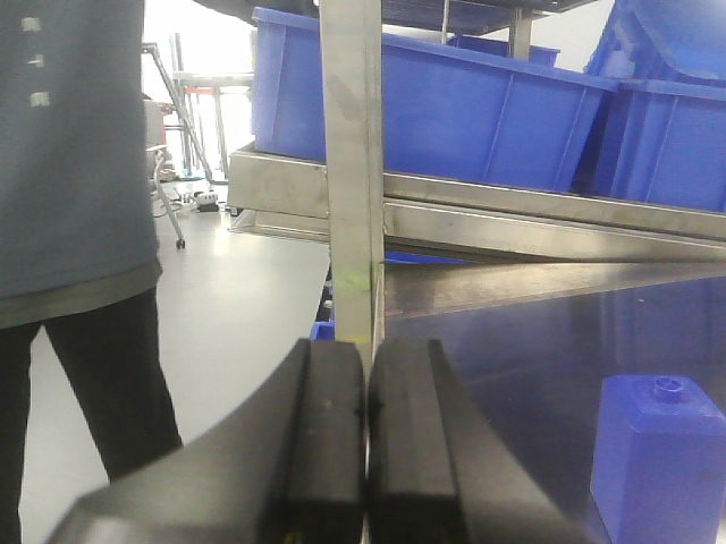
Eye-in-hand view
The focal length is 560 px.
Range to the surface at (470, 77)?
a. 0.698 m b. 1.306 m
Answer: a
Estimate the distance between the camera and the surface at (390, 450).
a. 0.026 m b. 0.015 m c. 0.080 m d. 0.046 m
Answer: c
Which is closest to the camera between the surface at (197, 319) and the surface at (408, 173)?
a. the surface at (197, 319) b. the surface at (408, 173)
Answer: b
